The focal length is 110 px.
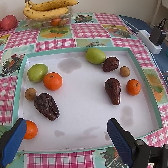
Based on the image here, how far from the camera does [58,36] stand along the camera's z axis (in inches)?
13.14

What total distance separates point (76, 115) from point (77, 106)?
0.02m

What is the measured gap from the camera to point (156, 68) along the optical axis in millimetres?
307

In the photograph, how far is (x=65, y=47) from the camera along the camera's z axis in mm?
312

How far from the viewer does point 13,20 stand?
366mm

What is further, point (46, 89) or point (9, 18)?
point (9, 18)

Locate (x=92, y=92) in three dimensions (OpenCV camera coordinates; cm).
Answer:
(1.9, 1.9, 23.9)

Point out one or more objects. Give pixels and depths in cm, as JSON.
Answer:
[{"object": "shallow white tray", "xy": [84, 109], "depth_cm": 21.6}, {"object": "power strip", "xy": [148, 42], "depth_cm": 35.1}]

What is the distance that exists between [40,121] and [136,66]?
0.27m

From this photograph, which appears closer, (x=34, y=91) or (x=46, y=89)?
(x=34, y=91)

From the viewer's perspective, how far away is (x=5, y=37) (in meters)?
0.34

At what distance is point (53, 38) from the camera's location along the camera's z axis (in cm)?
32.6

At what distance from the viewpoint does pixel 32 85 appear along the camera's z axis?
23.4 centimetres

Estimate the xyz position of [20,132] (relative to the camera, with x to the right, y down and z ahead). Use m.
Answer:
(-0.057, 0.045, 0.083)

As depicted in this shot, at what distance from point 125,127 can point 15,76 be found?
0.28 m

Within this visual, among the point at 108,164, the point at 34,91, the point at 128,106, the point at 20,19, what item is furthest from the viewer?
the point at 20,19

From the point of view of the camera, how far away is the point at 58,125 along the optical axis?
19.5 centimetres

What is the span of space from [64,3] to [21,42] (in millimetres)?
223
